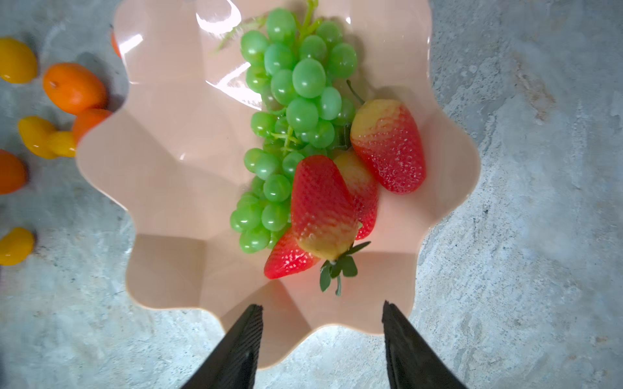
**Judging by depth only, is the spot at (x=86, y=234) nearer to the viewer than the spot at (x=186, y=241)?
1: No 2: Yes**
1: No

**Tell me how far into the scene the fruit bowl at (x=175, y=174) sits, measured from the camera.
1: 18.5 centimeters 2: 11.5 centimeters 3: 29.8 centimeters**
1: 18.5 centimeters

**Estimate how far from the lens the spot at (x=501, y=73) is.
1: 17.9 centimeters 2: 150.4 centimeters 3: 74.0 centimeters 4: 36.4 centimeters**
1: 17.9 centimeters

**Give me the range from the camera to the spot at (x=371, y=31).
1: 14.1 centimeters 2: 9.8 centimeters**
1: 14.1 centimeters

